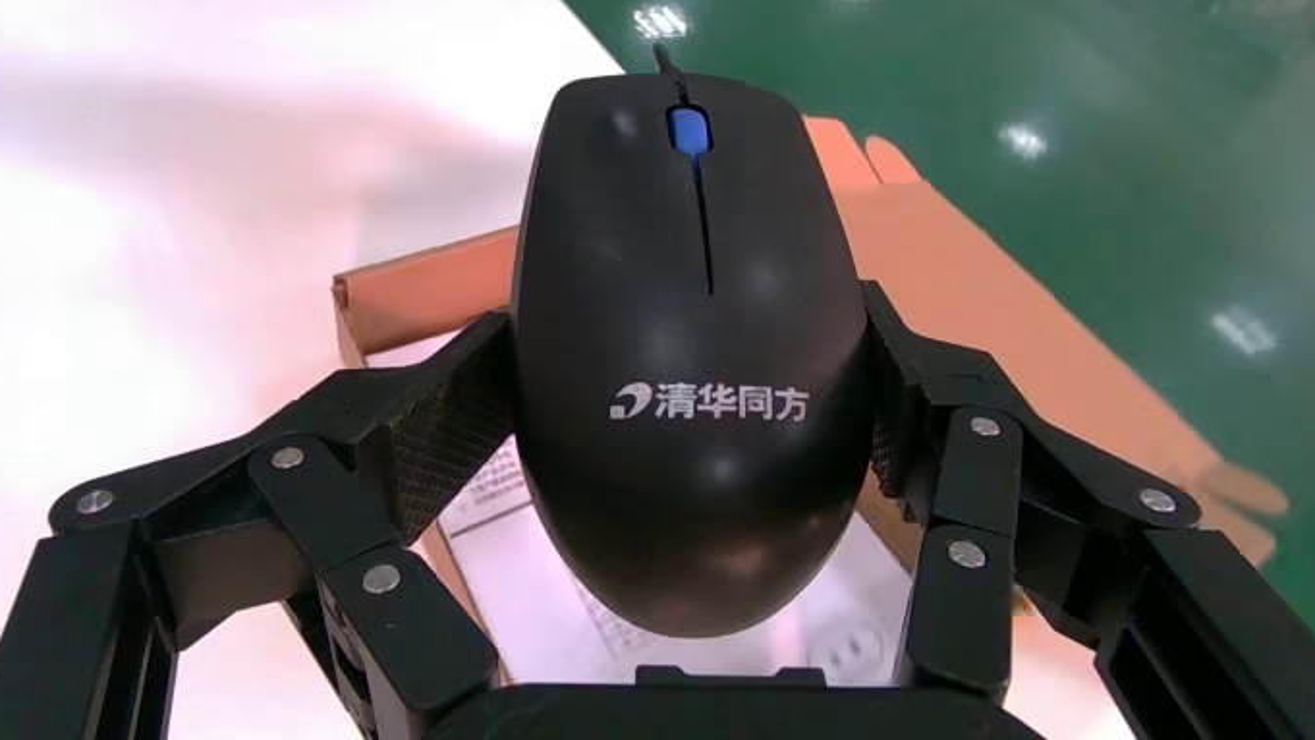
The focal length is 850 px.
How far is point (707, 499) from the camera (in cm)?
11.5
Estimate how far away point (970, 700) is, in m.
0.070
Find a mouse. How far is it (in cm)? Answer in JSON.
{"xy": [686, 277], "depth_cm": 12.7}
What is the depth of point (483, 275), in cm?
36.6
